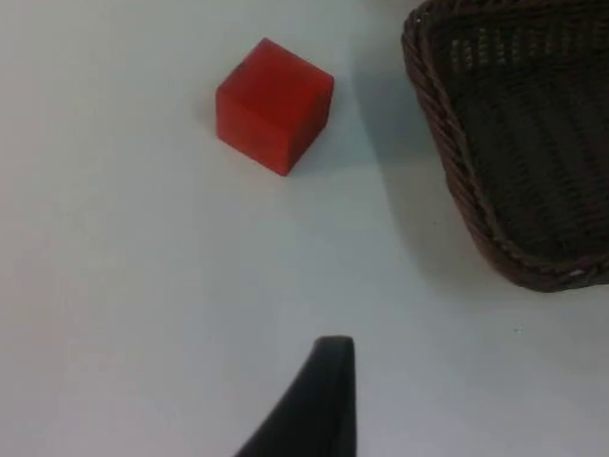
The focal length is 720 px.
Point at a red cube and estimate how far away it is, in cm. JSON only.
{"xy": [273, 105], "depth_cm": 40.1}
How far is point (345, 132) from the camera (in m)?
0.460
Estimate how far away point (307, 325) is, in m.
0.393
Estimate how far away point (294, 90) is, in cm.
40.8
